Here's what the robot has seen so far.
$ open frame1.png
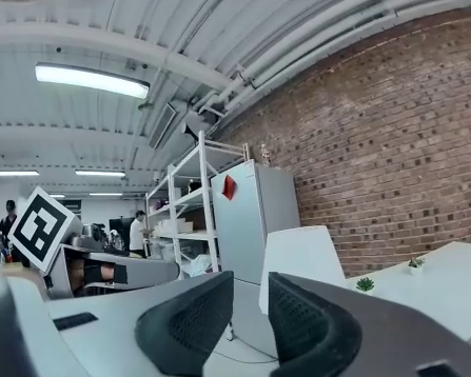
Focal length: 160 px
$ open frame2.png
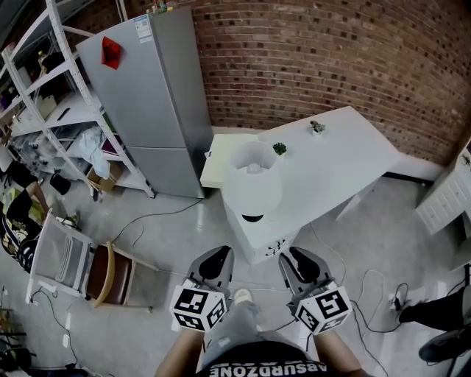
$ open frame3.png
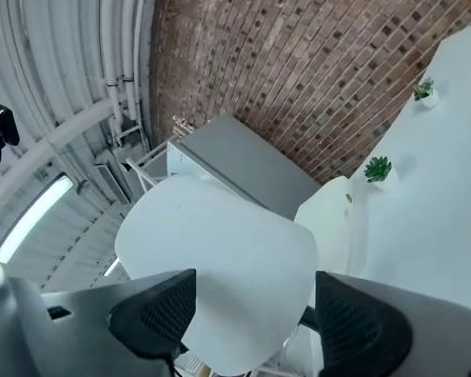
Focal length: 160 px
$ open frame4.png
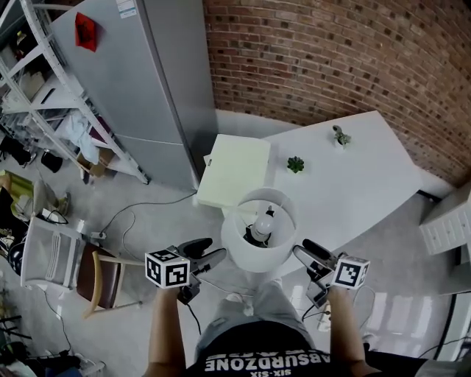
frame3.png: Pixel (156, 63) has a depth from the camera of 126 centimetres.
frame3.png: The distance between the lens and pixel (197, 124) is 154 centimetres.
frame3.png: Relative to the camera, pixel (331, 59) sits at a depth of 63 centimetres.
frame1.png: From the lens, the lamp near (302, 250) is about 31 centimetres away.
